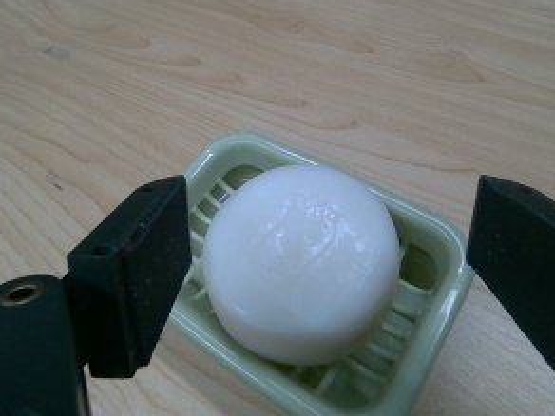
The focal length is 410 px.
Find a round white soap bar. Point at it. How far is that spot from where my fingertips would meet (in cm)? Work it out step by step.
Where the fingertips would meet: at (328, 219), depth ≈ 11.2 cm
Round white soap bar: at (303, 261), depth ≈ 12.8 cm
Ahead = object depth − fingertip depth = 12.8 − 11.2 = 1.6 cm
Right of the fingertips ≈ -0.6 cm
Down from the fingertips ≈ 1.4 cm
Distance = √(ahead² + right² + down²) = √(1.6² + (-0.6)² + 1.4²) = 2.2 cm
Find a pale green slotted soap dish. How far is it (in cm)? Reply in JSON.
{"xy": [436, 245], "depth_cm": 14.9}
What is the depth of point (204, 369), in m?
0.163
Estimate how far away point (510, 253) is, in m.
0.086
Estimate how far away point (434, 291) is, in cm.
14.2
